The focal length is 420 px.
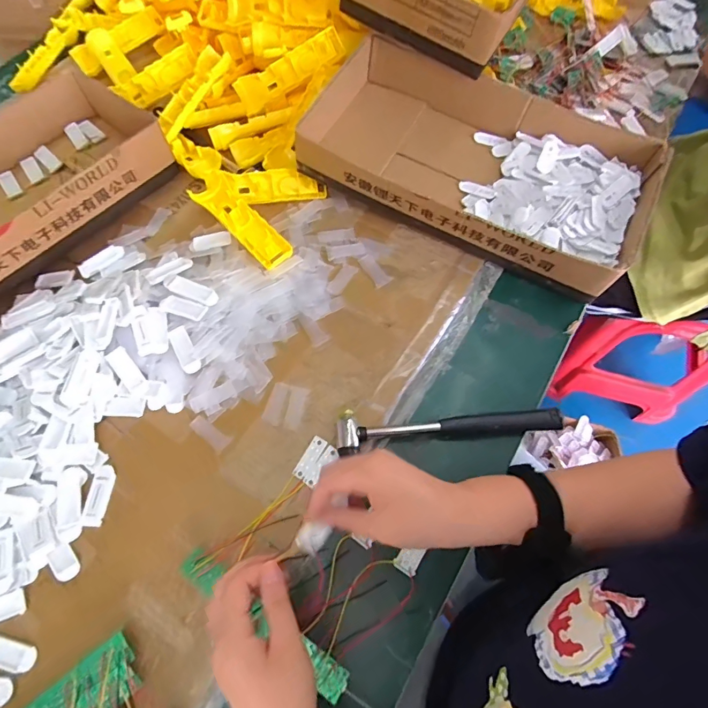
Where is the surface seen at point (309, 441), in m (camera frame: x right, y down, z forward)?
(-0.048, 0.094, 0.453)

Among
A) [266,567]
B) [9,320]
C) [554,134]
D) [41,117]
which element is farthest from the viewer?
[41,117]

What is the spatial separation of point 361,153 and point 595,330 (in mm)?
751

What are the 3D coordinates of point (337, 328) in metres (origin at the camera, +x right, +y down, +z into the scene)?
(-0.020, -0.030, 0.503)

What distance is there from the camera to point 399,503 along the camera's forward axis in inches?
12.76

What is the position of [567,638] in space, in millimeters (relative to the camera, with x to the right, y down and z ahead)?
(122, 162, 240)

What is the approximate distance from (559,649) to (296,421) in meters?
0.30

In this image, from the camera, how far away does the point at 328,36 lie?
1.920ft

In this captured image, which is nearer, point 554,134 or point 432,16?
point 432,16

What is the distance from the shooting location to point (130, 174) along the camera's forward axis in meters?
0.57

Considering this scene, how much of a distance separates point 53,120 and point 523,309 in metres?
0.74

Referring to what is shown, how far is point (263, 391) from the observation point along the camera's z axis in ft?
1.54

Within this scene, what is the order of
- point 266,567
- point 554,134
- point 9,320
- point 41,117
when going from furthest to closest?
point 41,117
point 554,134
point 9,320
point 266,567

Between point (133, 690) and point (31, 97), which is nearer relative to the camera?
point (133, 690)

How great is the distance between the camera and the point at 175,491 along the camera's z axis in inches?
16.97

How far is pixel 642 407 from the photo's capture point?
1119 millimetres

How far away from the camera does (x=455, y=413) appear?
464 millimetres

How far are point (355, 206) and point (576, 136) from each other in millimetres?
319

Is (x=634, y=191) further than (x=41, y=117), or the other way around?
(x=41, y=117)

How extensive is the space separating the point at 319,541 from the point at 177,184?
548 mm

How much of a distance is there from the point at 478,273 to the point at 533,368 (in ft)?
0.45

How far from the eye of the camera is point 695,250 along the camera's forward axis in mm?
670

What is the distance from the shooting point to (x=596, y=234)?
19.49 inches
